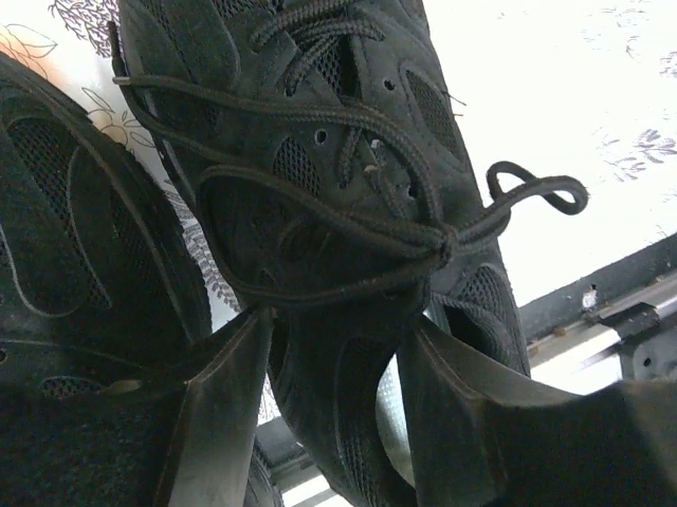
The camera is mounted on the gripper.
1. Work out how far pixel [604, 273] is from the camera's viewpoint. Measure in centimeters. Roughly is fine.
26 centimeters
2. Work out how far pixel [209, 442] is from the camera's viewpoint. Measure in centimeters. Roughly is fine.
8 centimeters
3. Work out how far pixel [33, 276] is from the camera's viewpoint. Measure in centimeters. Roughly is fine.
11 centimeters
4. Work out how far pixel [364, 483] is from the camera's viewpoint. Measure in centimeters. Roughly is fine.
12 centimeters
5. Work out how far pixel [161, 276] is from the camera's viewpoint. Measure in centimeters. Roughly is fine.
15 centimeters
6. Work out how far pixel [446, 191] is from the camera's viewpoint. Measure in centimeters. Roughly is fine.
11 centimeters
